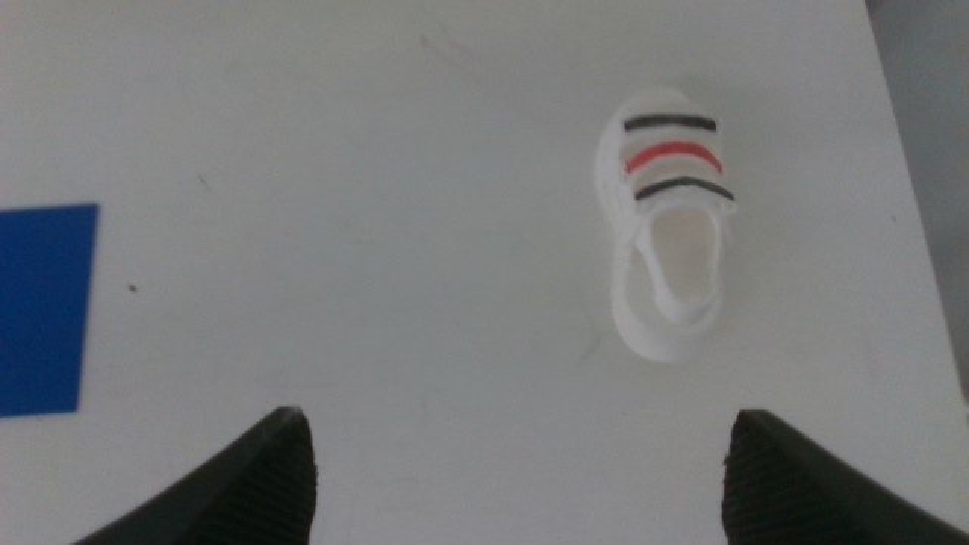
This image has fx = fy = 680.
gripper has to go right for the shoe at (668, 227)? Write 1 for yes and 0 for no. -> 1
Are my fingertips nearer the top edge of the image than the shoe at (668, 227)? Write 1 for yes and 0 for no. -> 0.
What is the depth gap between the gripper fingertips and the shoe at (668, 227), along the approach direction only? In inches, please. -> 6.3 inches.
